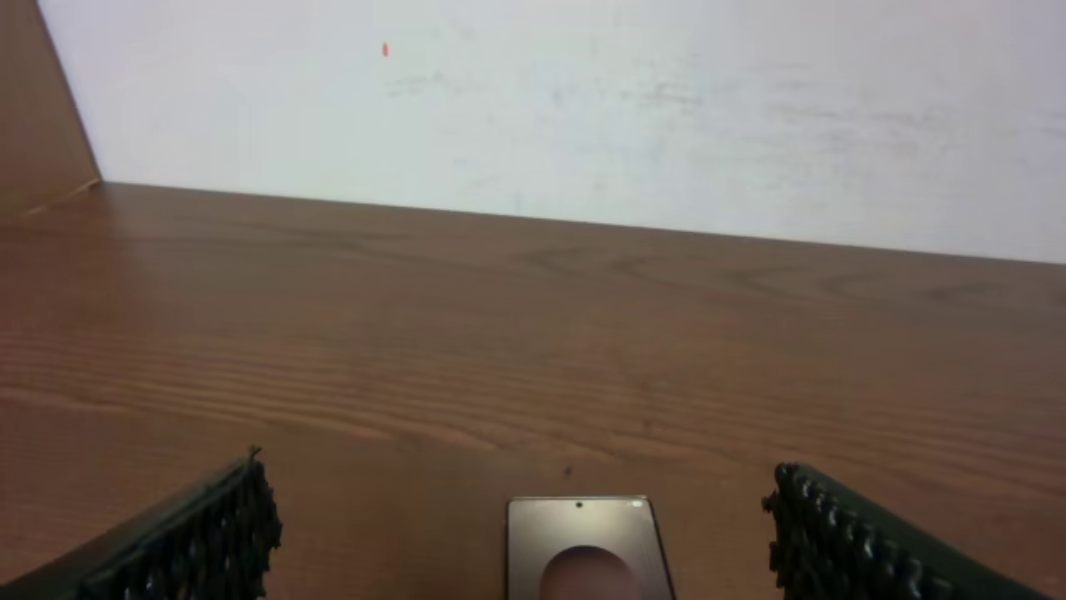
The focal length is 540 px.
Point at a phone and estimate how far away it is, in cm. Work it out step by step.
Pixel: (587, 555)
Edge pixels: (507, 548), (662, 548)
Apparent size = 662 − 507 = 155 px
Physical size ≈ 7.5 cm
Distance from the camera = focal length × physical size / apparent size = 540 × 7.5 / 155 = 26.1 cm
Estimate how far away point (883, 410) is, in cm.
37.1
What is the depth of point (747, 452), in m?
0.329
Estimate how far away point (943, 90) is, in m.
0.527
